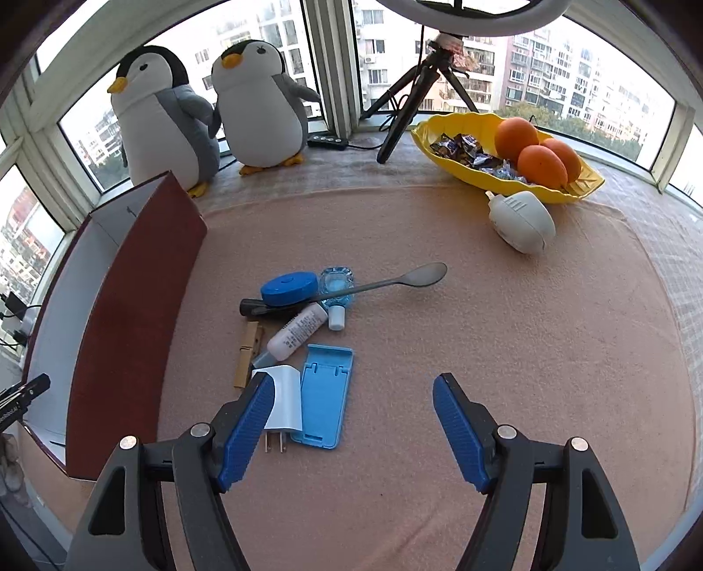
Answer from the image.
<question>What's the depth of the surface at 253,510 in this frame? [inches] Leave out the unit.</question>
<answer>6.1</answer>
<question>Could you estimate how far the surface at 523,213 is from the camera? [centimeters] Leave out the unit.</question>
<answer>20.8</answer>
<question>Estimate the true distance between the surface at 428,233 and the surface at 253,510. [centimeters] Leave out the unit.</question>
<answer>30.2</answer>
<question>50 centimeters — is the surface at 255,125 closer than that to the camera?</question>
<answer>yes</answer>
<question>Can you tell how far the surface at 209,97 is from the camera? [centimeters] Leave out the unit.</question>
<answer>29.5</answer>
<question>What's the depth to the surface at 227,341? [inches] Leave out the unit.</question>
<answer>9.0</answer>
